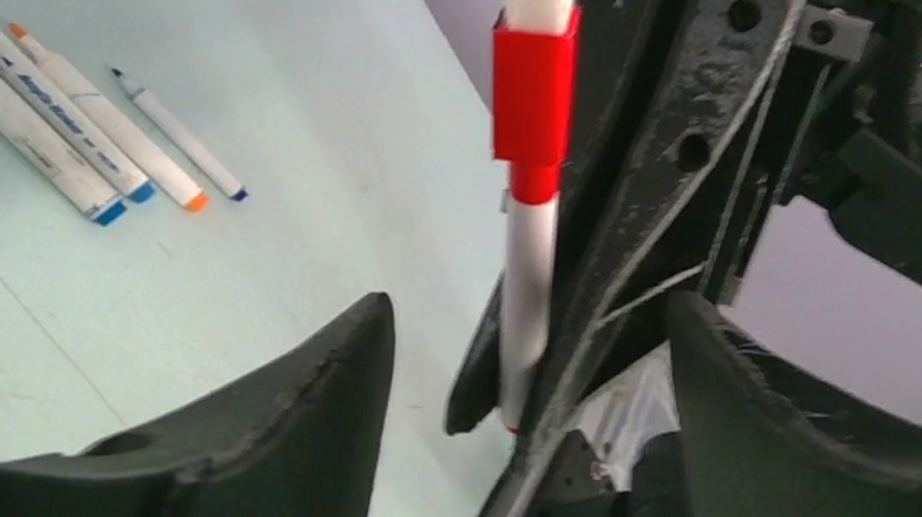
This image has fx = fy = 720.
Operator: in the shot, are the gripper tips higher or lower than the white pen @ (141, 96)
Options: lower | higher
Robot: lower
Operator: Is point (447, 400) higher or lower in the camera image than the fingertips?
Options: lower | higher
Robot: lower
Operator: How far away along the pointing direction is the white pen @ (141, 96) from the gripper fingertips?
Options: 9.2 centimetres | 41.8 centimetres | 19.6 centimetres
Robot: 19.6 centimetres
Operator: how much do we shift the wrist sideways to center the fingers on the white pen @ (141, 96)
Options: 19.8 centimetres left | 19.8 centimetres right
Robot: 19.8 centimetres left
